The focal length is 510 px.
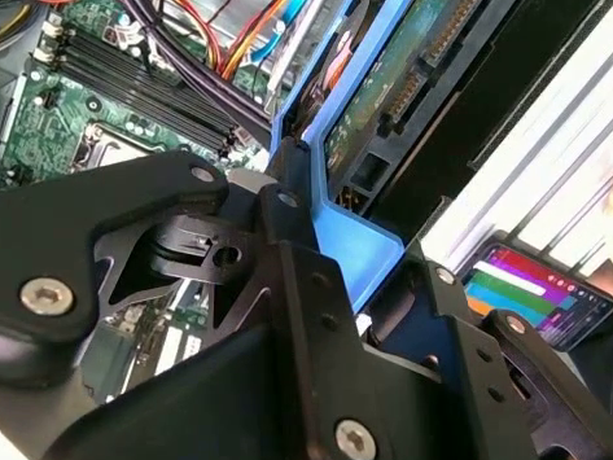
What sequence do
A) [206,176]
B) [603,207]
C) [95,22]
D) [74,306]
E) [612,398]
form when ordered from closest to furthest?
1. [74,306]
2. [206,176]
3. [95,22]
4. [603,207]
5. [612,398]

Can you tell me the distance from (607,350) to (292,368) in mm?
680

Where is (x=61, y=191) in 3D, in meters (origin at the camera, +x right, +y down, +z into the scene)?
(-0.041, -0.007, 0.086)

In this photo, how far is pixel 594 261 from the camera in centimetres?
48.5

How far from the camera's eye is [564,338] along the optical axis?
525mm

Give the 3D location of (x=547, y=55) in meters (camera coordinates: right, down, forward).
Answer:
(0.053, -0.038, 0.112)

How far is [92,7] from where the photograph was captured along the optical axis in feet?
1.139

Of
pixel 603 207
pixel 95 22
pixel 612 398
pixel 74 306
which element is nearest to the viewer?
pixel 74 306

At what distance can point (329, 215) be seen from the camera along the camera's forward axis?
0.403 ft

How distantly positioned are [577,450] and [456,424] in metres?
0.032

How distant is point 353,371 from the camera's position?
0.246 feet

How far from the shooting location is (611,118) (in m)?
0.413

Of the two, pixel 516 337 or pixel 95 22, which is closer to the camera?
pixel 516 337

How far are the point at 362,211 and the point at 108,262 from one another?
6.8 centimetres

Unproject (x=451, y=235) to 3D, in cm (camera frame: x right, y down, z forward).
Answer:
(13.2, 0.5, 46.8)

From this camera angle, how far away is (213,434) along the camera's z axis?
0.064m

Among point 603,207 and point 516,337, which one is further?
point 603,207

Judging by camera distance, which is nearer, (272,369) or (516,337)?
(272,369)

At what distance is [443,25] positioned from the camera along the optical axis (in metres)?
0.114

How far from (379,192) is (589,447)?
7.1cm

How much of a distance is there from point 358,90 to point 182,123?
0.877 ft

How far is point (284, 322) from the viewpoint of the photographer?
0.080 meters
